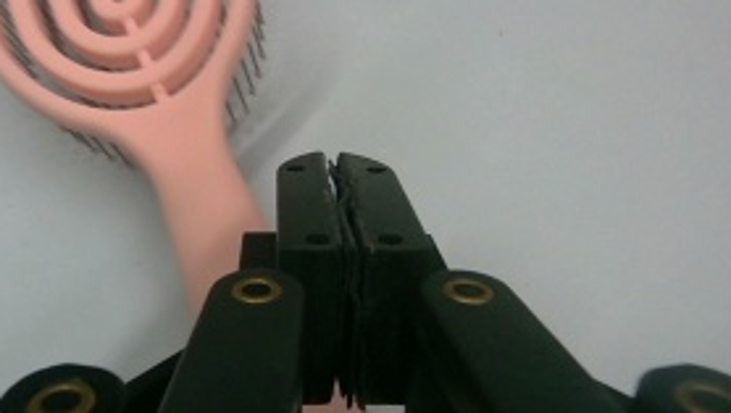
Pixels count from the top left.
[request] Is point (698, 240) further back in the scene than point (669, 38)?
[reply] No
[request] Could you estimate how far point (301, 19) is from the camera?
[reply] ~18.8 cm
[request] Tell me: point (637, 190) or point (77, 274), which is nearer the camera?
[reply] Point (77, 274)
